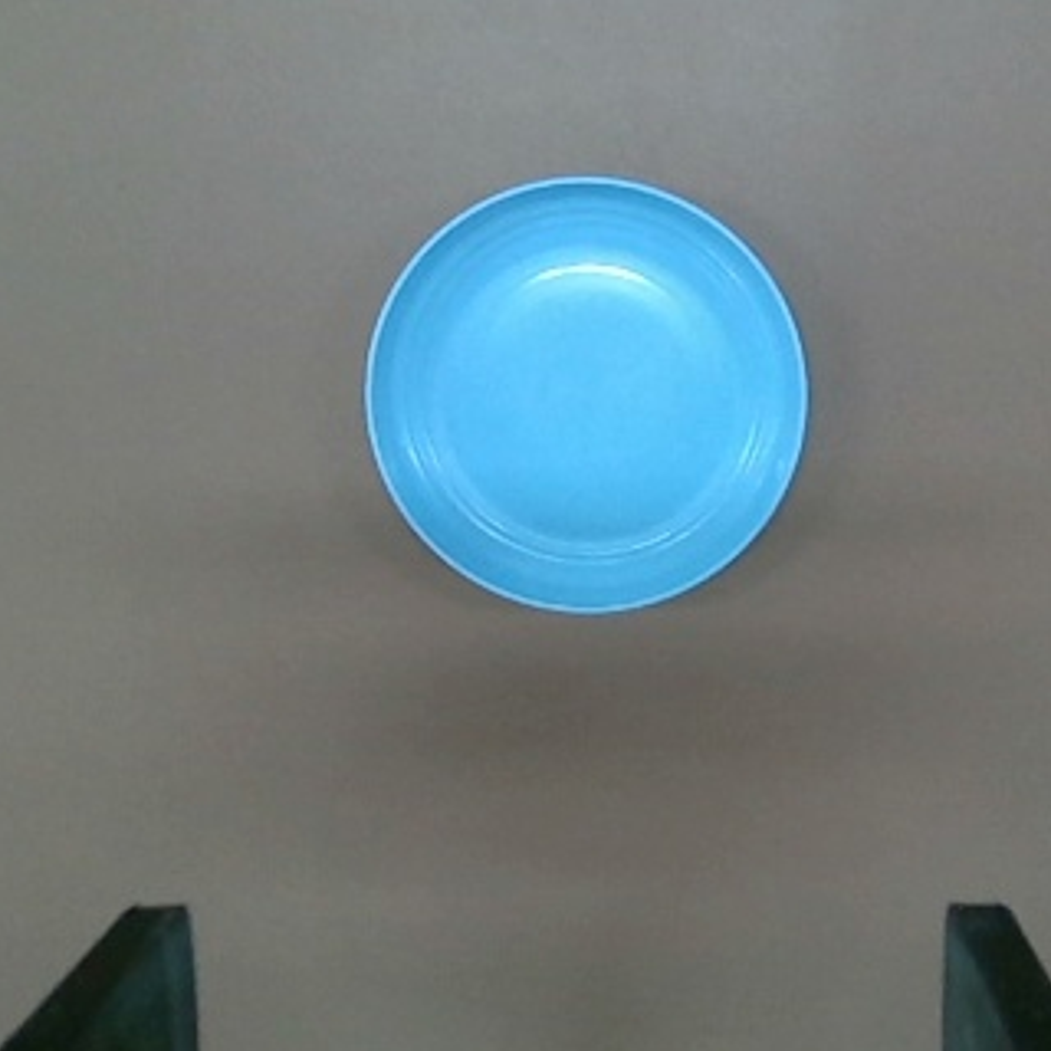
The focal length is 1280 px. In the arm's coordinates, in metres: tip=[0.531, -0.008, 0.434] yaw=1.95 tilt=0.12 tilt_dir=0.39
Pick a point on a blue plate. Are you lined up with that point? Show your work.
Blue plate: pixel (589, 356)
Spot straight below the gripper: (629, 391)
Offset right in the picture ~ -0.018 m
Offset up in the picture ~ 0.017 m
Picture right, in the arm's axes = (cos(yaw), sin(yaw)) = (cos(1.95), sin(1.95)) = (-0.370, 0.929)
Picture up, in the arm's axes = (-sin(yaw), cos(yaw)) = (-0.929, -0.370)
Move = offset right * picture right + offset up * picture up = -0.018 * (-0.370, 0.929) + 0.017 * (-0.929, -0.370) = (-0.009, -0.023) m
Target = tip + move = (0.531, -0.008) + (-0.009, -0.023) = (0.522, -0.031) m
Length of the move = sqrt((-0.009)**2 + (-0.023)**2) = 0.025 m
Lined up (within 0.02 m)? 0.025 >= 0.02, so no
